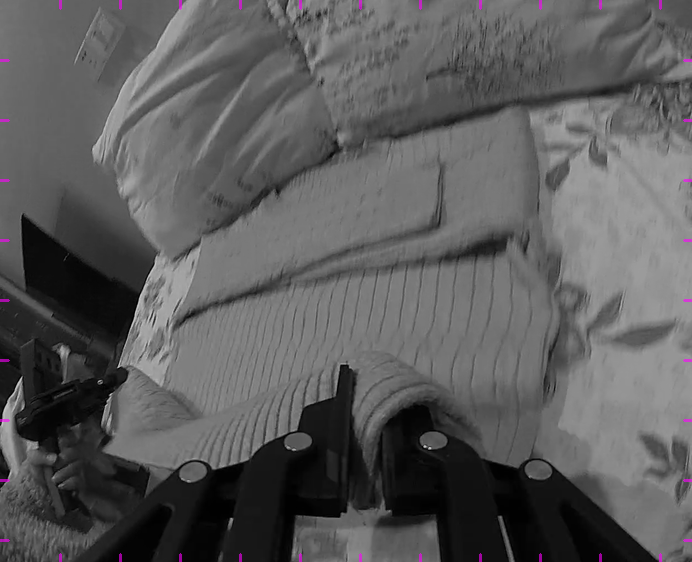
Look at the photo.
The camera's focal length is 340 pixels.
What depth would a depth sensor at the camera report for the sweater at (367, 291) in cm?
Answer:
25
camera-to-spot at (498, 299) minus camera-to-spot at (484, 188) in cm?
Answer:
-5
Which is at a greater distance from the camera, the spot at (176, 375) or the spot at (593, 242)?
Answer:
spot at (176, 375)
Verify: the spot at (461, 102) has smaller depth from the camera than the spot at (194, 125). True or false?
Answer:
True
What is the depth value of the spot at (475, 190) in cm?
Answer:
24
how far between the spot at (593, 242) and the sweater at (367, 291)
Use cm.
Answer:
16
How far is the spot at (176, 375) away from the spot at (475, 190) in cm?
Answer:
40
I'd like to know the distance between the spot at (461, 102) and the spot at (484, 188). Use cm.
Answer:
13
